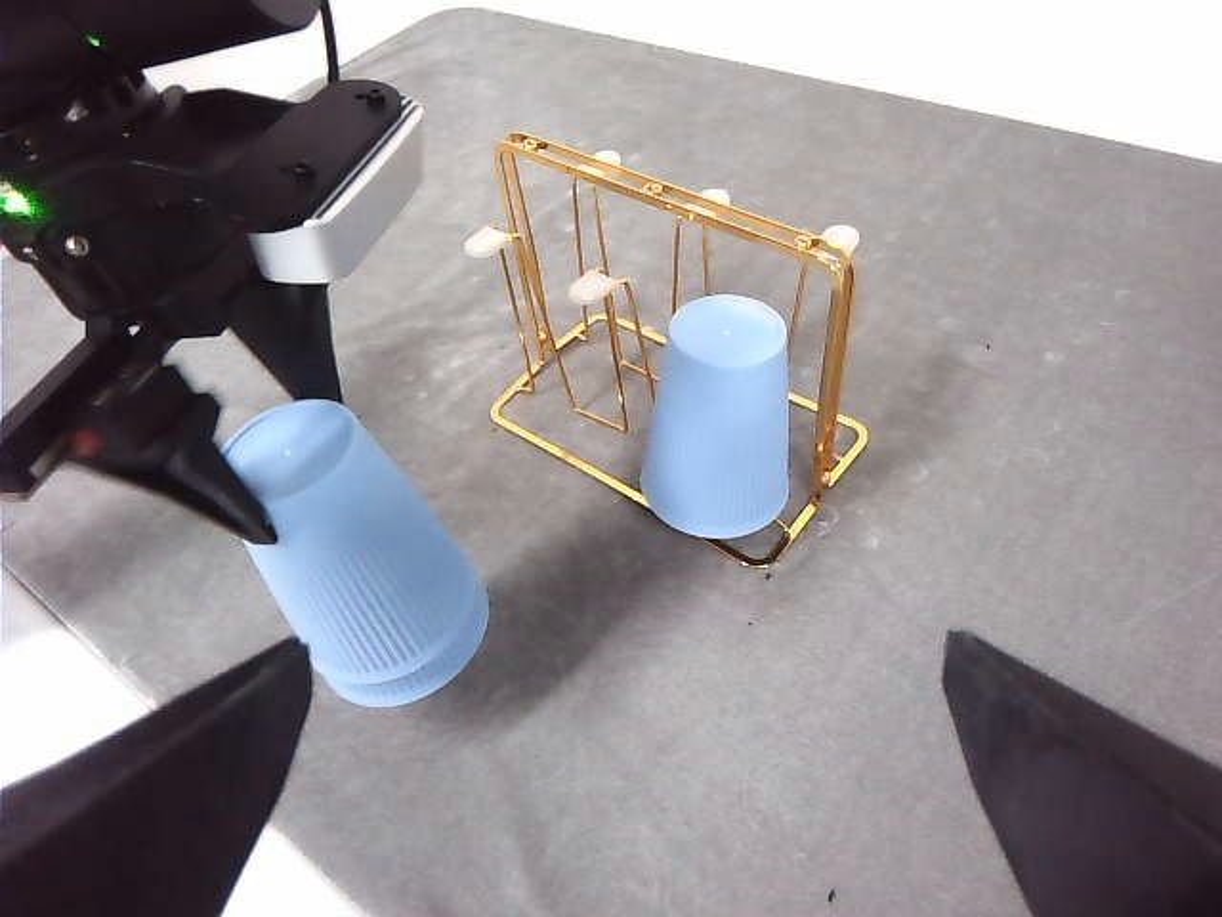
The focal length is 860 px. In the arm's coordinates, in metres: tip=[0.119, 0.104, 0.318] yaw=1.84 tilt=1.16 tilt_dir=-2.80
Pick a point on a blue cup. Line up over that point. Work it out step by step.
Blue cup: at (371, 581)
Spot straight below the gripper: below the picture
Gap right in the picture ~ -0.127 m
Gap up in the picture ~ 0.141 m
Picture right, in the arm's axes = (cos(yaw), sin(yaw)) = (cos(1.84), sin(1.84)) = (-0.266, 0.964)
Picture up, in the arm's axes = (-sin(yaw), cos(yaw)) = (-0.964, -0.266)
Move = gap right * picture right + gap up * picture up = -0.127 * (-0.266, 0.964) + 0.141 * (-0.964, -0.266) = (-0.102, -0.160) m
New position = tip + move = (0.119, 0.104) + (-0.102, -0.160) = (0.017, -0.056) m
Length of the move = sqrt((-0.102)**2 + (-0.160)**2) = 0.190 m
Lined up before moving (within 0.02 m)? 0.190 >= 0.02, so no
